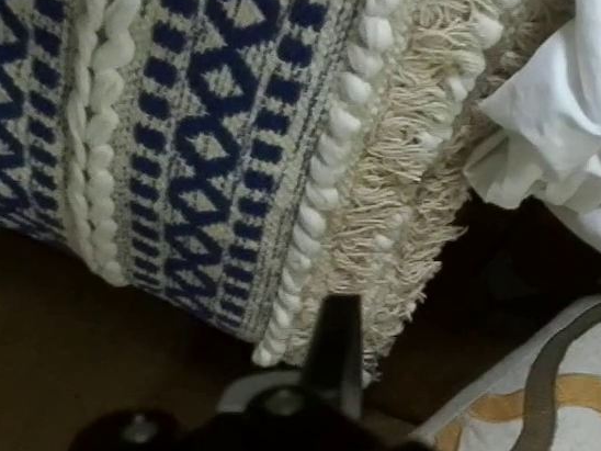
What distance separates the blue-and-white fringed pillow at (230, 77) from the camera (m)? Leave out the unit.
=> 0.43
depth from camera for the surface at (77, 393)
Report lengths in m. Leave out the unit.
=> 0.75
Give me the depth of the surface at (301, 187). Report lengths in m. Leave out the unit.
=> 0.47
does the surface at (409, 200) exceed 0.2 m in distance from the camera
=> Yes
